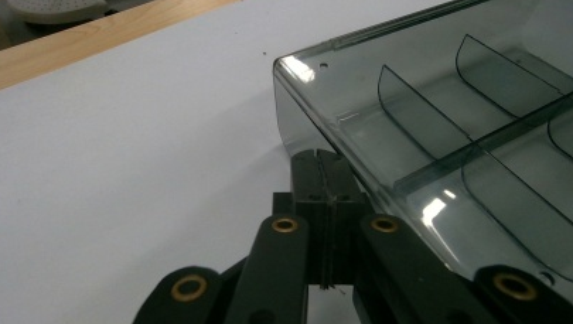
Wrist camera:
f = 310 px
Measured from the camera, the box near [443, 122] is 16cm away.
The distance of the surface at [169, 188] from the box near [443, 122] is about 14cm.
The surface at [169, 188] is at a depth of 14cm.
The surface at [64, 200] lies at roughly 14cm from the camera.
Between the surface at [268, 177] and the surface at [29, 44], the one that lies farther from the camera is the surface at [29, 44].
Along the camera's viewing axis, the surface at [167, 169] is 15cm out.
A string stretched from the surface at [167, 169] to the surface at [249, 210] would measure 5cm.
